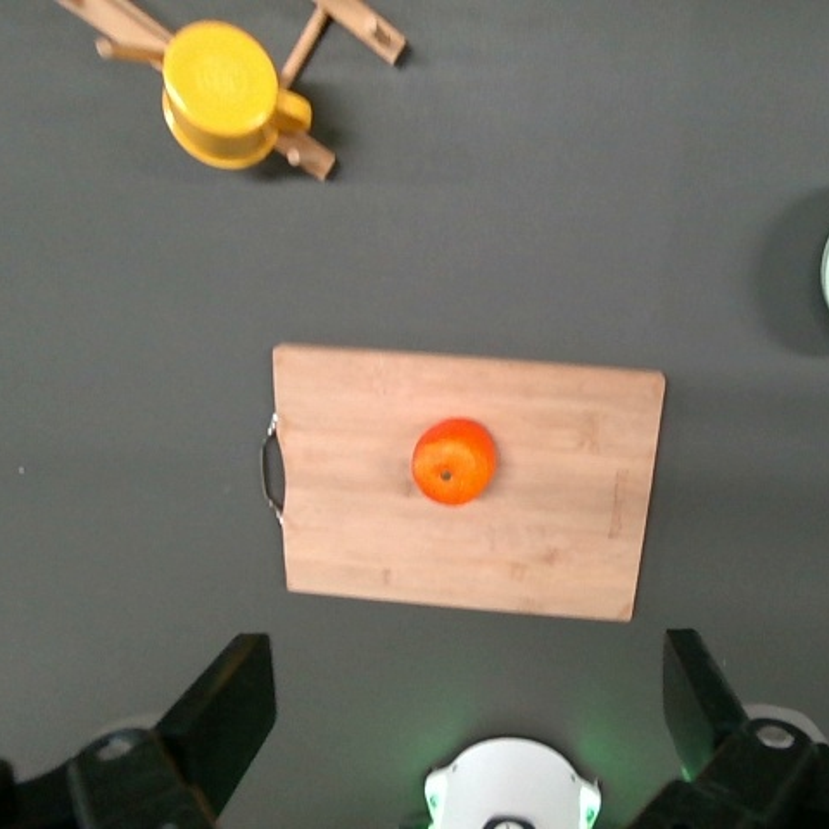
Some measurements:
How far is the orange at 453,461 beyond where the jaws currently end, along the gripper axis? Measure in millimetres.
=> about 359 mm
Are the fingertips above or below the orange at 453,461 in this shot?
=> below
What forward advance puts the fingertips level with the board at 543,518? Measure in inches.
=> about 16.9 in
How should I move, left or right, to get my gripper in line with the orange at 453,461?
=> left
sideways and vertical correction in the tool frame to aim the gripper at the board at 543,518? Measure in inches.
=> right: 1.4 in, down: 2.4 in
